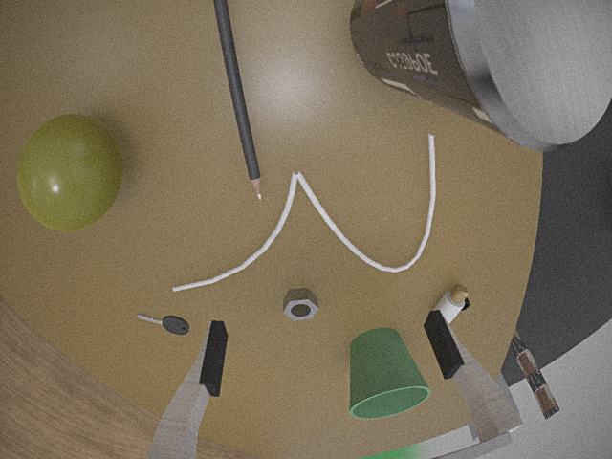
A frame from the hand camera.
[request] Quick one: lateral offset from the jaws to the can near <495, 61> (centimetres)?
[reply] 2.8 centimeters to the right
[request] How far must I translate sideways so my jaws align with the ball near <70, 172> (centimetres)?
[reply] 12.3 centimeters to the left
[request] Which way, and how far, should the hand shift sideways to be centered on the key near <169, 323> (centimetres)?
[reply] 14.1 centimeters to the left
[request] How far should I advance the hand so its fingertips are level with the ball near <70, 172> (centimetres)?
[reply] 2.2 centimeters
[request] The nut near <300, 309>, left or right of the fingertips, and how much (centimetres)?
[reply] 1.2 centimeters to the left
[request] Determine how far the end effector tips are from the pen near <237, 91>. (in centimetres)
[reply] 13.0 centimeters
